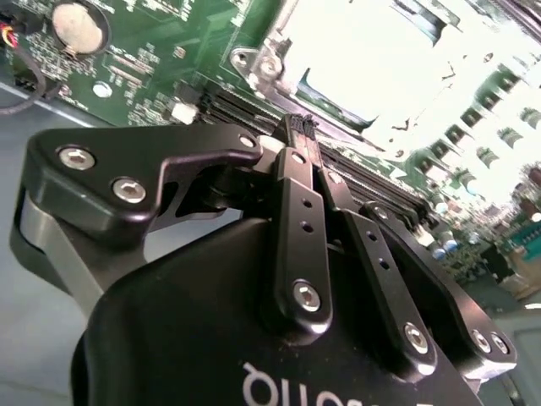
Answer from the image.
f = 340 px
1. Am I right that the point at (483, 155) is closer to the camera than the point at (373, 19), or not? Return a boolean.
false
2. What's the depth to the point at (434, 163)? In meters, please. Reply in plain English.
Roughly 0.176 metres.
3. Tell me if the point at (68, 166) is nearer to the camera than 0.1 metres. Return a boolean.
true
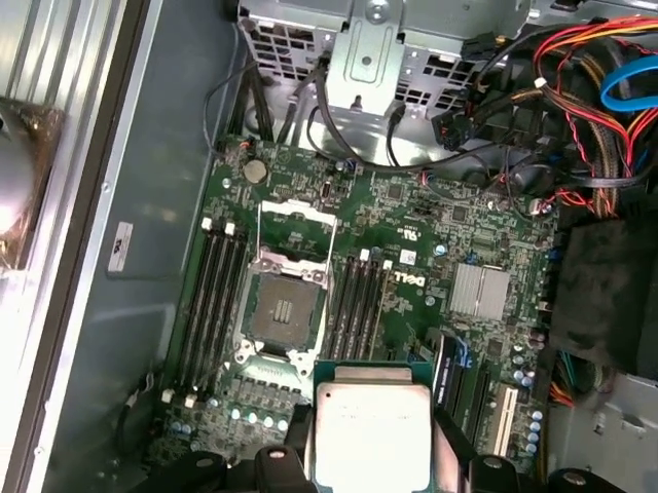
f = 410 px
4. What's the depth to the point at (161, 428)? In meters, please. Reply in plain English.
Roughly 0.348 metres.
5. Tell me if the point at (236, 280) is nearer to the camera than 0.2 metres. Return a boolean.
false
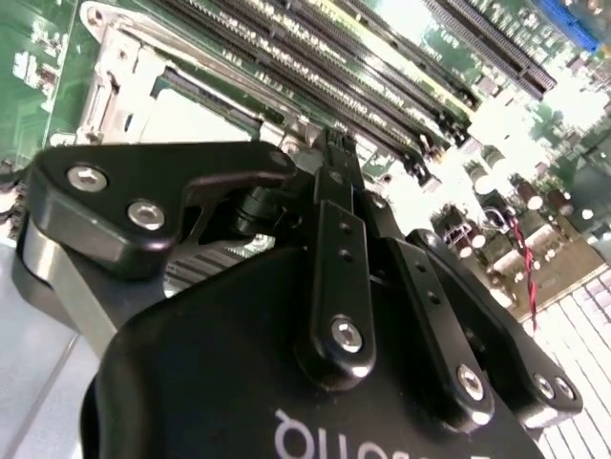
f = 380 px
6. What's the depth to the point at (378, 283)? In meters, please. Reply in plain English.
Roughly 0.101 metres.
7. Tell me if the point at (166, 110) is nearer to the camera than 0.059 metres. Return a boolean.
false
